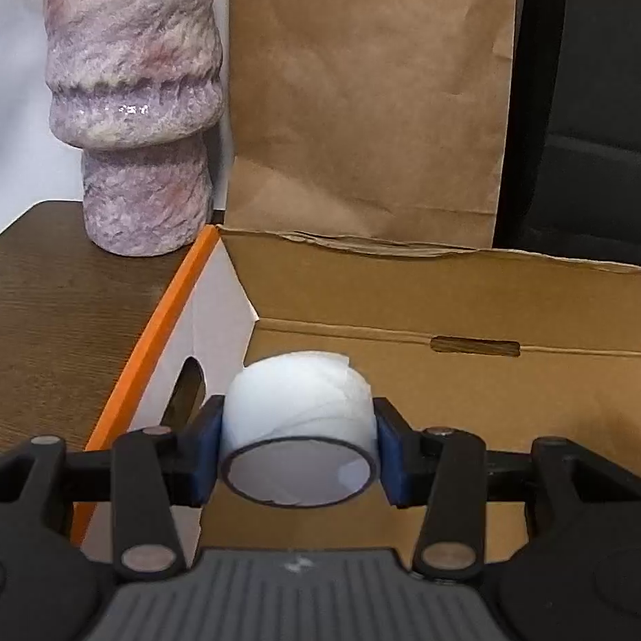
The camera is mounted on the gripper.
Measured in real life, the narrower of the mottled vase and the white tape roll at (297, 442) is the white tape roll.
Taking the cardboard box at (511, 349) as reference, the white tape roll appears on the left side in the photo.
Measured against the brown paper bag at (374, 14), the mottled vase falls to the left in the image.
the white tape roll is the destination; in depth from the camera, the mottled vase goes closer
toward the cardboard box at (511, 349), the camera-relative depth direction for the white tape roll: farther
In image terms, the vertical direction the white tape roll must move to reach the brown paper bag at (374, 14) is up.
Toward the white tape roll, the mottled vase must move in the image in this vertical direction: down.
